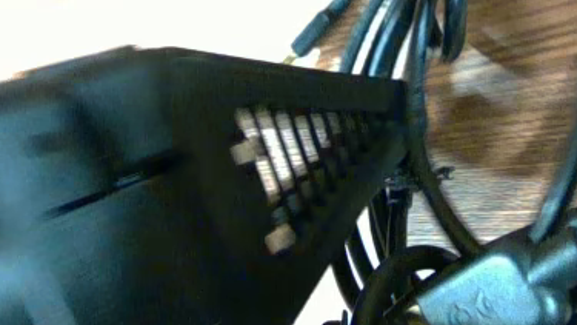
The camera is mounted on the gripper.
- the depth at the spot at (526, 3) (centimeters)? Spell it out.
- fifteen centimetres
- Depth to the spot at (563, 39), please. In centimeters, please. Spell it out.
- fourteen centimetres
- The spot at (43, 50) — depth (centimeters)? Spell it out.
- thirty-nine centimetres
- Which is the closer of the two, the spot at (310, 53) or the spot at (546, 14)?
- the spot at (546, 14)
